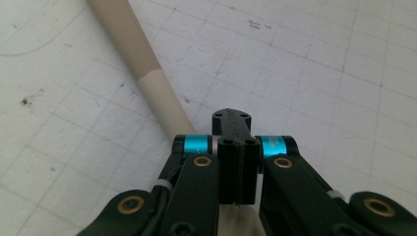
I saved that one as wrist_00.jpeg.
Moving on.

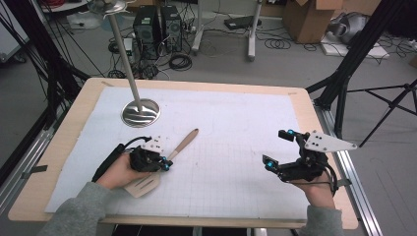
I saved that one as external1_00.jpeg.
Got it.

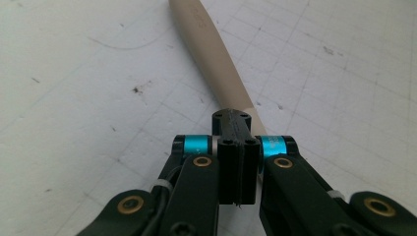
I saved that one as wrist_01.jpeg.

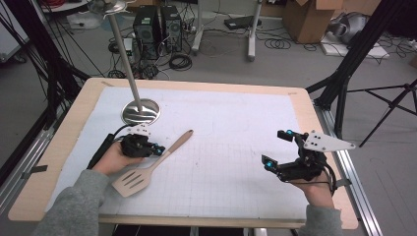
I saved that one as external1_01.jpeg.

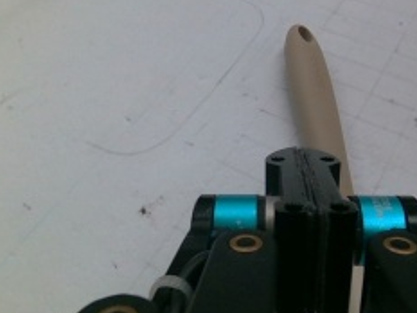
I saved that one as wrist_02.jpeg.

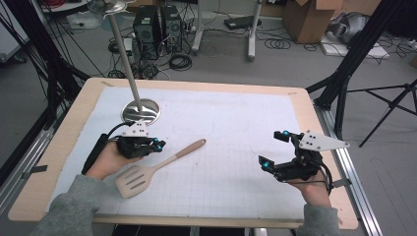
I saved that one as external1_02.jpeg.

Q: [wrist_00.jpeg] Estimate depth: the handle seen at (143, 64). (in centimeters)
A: Close to 12.7 cm.
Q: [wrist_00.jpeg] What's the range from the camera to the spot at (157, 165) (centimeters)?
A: 10.7 cm, roughly.
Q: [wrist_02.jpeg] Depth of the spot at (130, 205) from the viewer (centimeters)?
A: 18.9 cm from the camera.
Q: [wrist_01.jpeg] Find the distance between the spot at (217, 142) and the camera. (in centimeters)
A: That's 7.4 cm.
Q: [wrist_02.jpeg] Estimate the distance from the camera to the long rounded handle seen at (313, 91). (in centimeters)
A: Approximately 19.8 cm.
